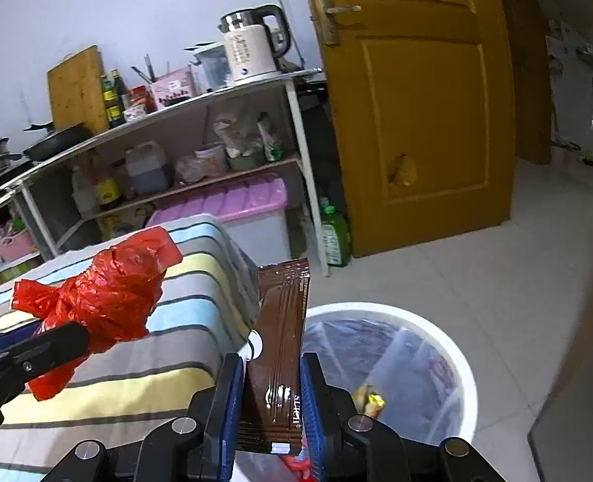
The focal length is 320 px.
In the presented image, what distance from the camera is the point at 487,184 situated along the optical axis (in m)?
1.186

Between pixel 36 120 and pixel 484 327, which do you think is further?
pixel 36 120

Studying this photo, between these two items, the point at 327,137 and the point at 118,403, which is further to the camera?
the point at 327,137

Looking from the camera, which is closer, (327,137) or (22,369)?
(22,369)

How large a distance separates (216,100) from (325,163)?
46.2 centimetres

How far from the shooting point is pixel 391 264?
3.864ft

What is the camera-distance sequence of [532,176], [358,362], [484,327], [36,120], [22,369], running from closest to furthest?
1. [22,369]
2. [358,362]
3. [484,327]
4. [36,120]
5. [532,176]

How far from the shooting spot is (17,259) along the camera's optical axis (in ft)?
3.019

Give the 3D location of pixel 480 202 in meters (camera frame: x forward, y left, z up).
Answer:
(1.215, -0.797, 0.189)

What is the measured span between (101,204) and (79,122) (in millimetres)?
382

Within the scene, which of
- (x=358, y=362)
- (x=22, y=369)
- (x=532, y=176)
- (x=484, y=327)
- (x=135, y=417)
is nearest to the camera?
(x=22, y=369)

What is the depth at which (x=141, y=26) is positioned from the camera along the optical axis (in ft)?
3.384

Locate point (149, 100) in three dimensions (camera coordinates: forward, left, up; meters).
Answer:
(1.086, 0.559, 0.578)

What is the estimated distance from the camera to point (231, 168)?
1.250 m

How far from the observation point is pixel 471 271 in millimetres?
1064

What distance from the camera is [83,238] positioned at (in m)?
1.207

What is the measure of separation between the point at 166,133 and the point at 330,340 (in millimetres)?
1226

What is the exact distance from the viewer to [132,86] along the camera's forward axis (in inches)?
44.82

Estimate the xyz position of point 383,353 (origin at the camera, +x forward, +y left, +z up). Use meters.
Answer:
(0.343, -0.102, -0.127)

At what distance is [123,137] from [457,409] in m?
1.417

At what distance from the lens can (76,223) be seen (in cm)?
116.6

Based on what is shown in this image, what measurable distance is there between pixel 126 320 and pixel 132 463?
0.096 metres

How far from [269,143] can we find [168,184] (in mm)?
441
